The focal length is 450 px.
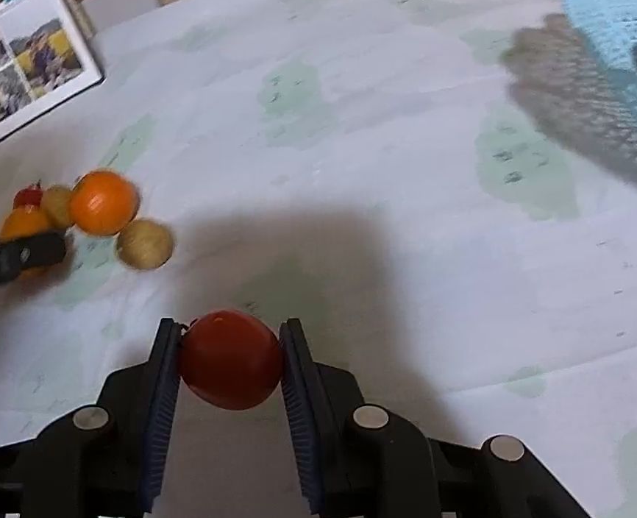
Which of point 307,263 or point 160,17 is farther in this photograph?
point 160,17

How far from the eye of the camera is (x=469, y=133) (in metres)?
0.21

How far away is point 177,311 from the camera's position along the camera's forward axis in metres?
0.19

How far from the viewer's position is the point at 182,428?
0.495 feet

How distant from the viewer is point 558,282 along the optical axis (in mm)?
152

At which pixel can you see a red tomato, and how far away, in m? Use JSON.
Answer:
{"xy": [229, 360], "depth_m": 0.108}

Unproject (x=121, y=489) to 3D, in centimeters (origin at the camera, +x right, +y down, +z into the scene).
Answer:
(-3.0, 3.9, 6.2)

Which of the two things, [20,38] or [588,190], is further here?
[20,38]

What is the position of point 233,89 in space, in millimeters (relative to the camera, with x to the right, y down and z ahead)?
(-59, -124, 310)

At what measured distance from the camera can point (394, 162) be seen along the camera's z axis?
0.21 meters

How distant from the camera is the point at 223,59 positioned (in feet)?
1.15

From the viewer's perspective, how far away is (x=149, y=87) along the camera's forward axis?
1.183 ft

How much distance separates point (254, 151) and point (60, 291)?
134 mm

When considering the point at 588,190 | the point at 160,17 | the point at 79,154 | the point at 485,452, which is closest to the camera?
the point at 485,452

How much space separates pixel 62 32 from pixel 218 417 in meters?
0.44

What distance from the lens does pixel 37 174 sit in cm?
31.5

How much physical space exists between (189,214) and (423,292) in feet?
0.42

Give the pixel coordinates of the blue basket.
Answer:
(599, 9)
